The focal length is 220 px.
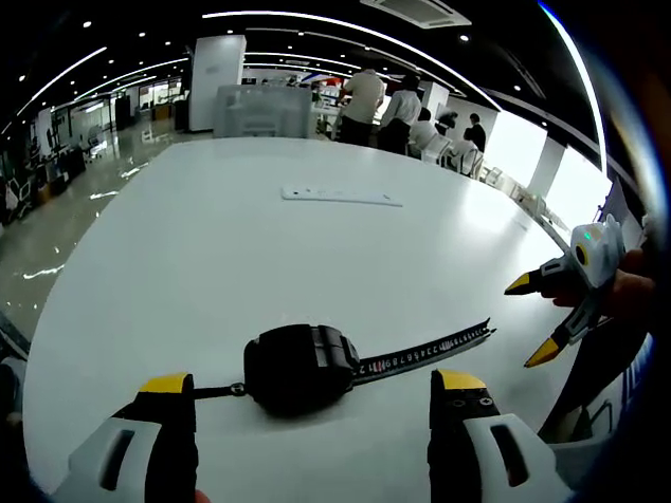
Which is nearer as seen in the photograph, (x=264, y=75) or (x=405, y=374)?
(x=405, y=374)

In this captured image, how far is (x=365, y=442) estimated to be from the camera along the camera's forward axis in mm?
147

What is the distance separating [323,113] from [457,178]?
2502mm

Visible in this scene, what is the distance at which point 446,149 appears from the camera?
2.995 m

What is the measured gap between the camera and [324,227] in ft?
1.261

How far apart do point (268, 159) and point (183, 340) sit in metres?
0.566

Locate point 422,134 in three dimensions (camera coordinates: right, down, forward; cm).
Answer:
(123.4, -163.8, 266.9)

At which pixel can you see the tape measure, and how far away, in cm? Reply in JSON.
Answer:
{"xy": [303, 367], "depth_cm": 12.3}

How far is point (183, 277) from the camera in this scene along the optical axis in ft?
0.779

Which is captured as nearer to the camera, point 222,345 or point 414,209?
point 222,345

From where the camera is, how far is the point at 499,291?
1.216 ft

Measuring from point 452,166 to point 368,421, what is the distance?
3737 millimetres

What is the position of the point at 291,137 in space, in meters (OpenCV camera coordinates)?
(-0.196, -0.533, 0.939)

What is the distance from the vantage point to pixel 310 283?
0.281 metres

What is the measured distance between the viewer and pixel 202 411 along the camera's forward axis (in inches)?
5.26

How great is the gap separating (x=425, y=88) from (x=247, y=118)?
5613 millimetres

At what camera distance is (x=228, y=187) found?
0.431 m

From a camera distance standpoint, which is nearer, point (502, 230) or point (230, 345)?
point (230, 345)
